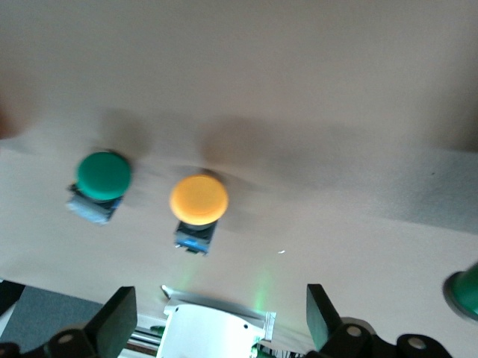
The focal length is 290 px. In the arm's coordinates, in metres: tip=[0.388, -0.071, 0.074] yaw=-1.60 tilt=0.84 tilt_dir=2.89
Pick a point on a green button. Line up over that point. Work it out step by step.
Green button: at (103, 180)
Spot straight below the gripper: (253, 181)
Error right in the picture: about -0.107 m
Error up in the picture: about 0.003 m
Picture right, in the arm's axes = (cos(yaw), sin(yaw)) = (cos(-1.60), sin(-1.60)) = (-0.029, -1.000)
Picture up, in the arm's axes = (-sin(yaw), cos(yaw)) = (1.000, -0.029)
Move = error right * picture right + error up * picture up = -0.107 * (-0.029, -1.000) + 0.003 * (1.000, -0.029) = (0.006, 0.107) m
New position = tip + move = (0.388, -0.071) + (0.006, 0.107) = (0.394, 0.036) m
Distance to move = sqrt(0.006^2 + 0.107^2) = 0.107 m
Lined up before the move (within 0.02 m)? 0.107 >= 0.02, so no
